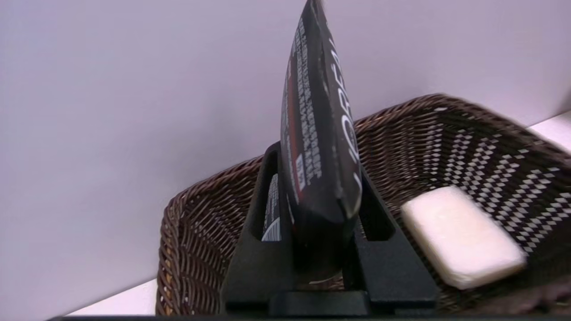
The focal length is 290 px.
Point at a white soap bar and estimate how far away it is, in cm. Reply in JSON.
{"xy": [461, 236], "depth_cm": 23.8}
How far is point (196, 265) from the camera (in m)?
0.228
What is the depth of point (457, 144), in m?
0.277
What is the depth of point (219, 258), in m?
0.269
